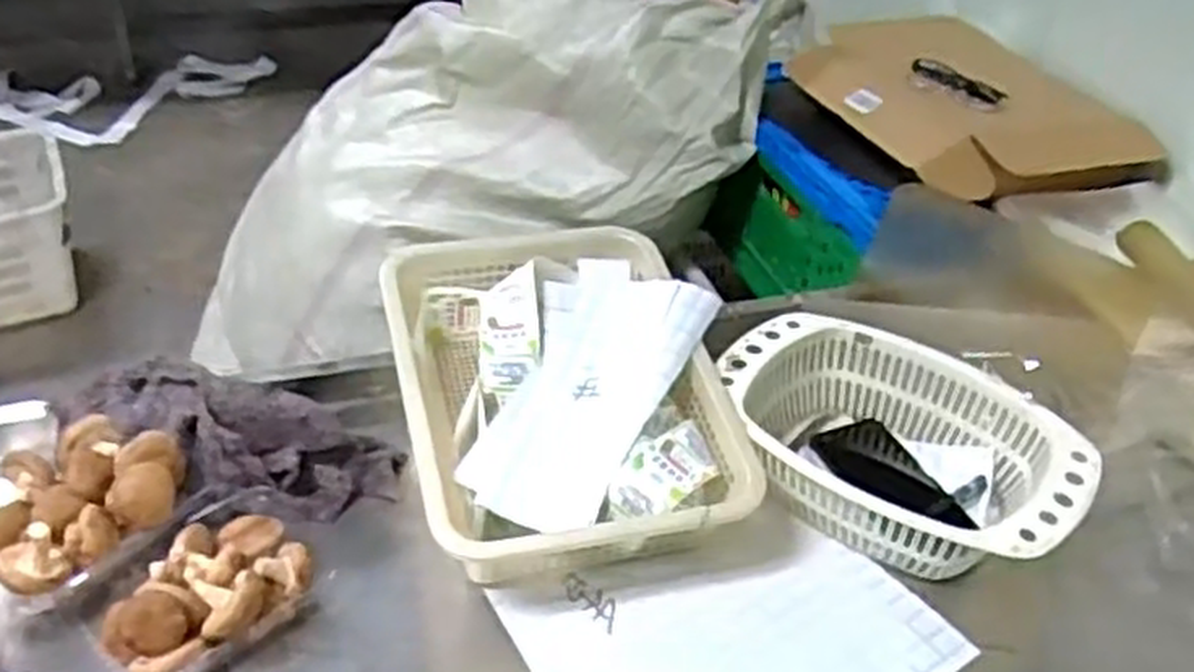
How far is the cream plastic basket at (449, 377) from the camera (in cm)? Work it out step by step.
Edges: (538, 234), (603, 564)
Real size ≈ 29.5 cm
Size in the image = sqrt((603 - 538)^2 + (564 - 234)^2) = 336 px
Focal length ≈ 1070 px
Distance = focal length * real size / size in the image = 1070 * 29.5 / 336 = 93.9 cm
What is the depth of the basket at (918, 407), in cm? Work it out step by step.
Edges: (717, 359), (1069, 536)
Real size ≈ 34.6 cm
Size in the image = sqrt((1069 - 717)^2 + (536 - 359)^2) = 394 px
Distance = focal length * real size / size in the image = 1070 * 34.6 / 394 = 94.0 cm
